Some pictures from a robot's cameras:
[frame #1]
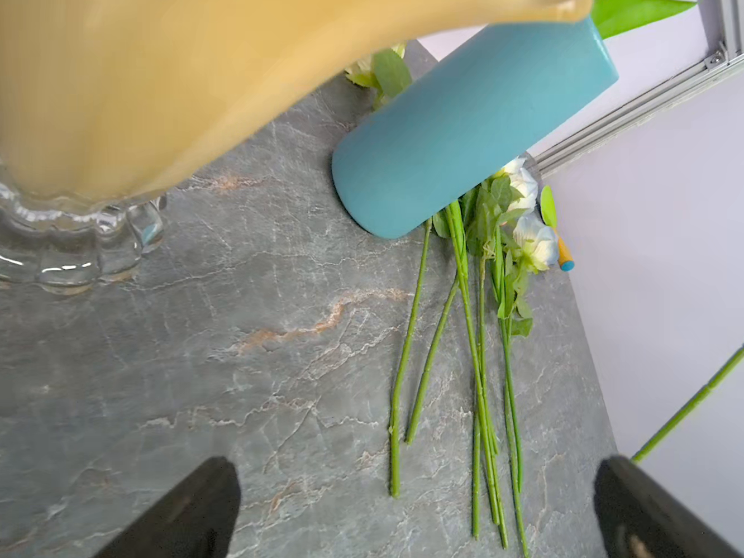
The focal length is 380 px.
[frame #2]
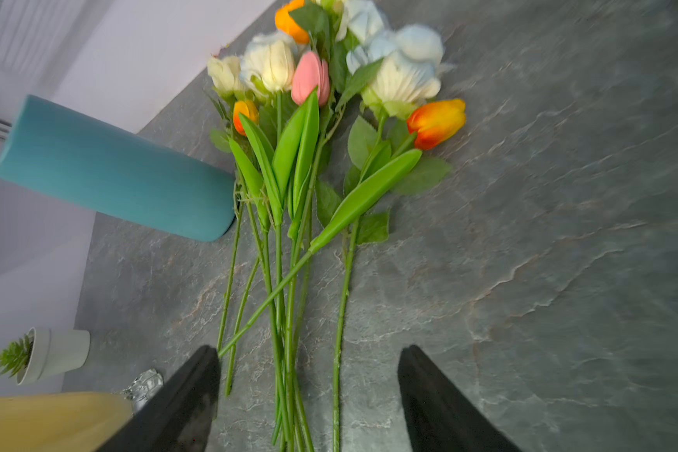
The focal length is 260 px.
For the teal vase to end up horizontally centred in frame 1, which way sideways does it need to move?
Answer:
left
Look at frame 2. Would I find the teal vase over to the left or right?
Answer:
left
